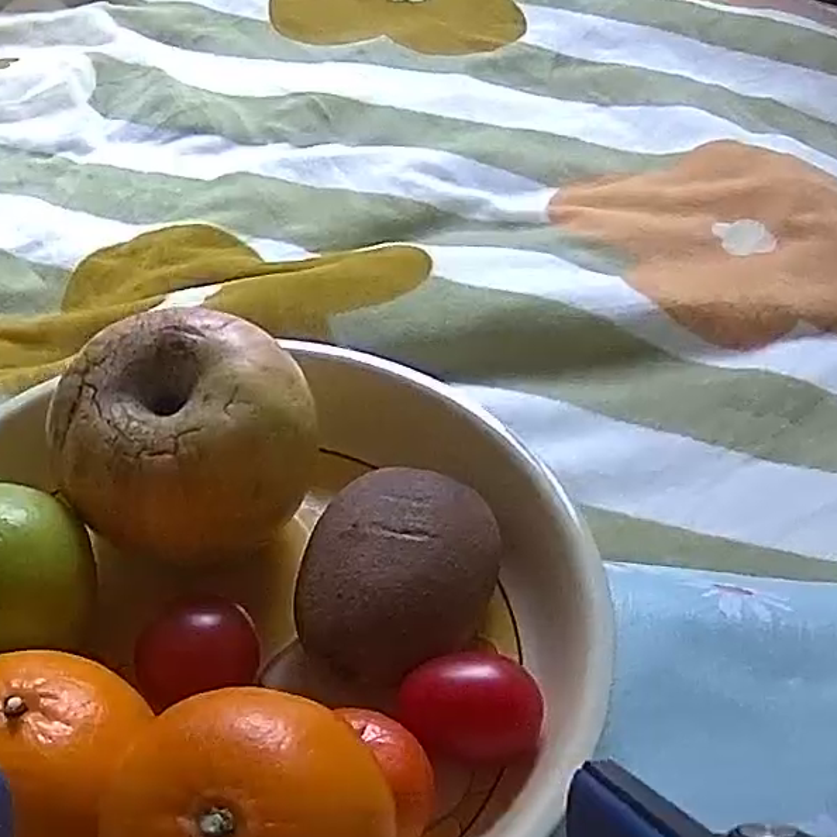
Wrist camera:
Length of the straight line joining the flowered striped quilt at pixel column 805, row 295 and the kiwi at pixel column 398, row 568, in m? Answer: I get 0.536 metres.
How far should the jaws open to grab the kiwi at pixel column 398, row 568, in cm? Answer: That'd be about 4.8 centimetres.
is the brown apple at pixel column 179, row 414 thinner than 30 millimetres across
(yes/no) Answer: No
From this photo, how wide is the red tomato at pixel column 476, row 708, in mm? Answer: Approximately 35 millimetres.
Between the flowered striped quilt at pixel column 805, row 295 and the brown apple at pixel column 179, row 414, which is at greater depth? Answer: The flowered striped quilt is more distant.
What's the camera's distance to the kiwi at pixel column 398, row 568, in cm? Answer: 25.7 centimetres from the camera.
